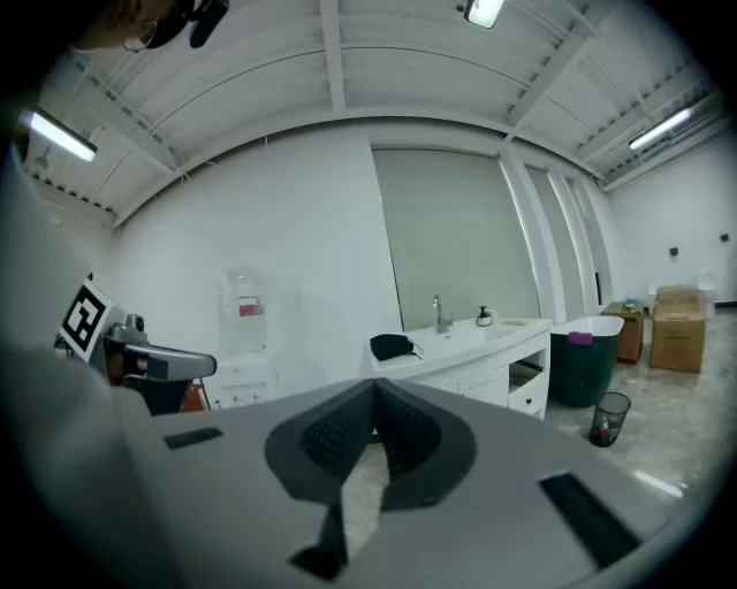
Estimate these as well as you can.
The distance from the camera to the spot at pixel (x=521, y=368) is 34 inches.
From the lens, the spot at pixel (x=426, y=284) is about 51 inches away.
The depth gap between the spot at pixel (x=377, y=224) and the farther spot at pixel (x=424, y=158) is 10 inches.
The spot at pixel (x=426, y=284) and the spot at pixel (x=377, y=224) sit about 23 inches from each other.
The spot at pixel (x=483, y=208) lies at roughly 56 inches from the camera.
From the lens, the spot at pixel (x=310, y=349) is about 42 inches away.
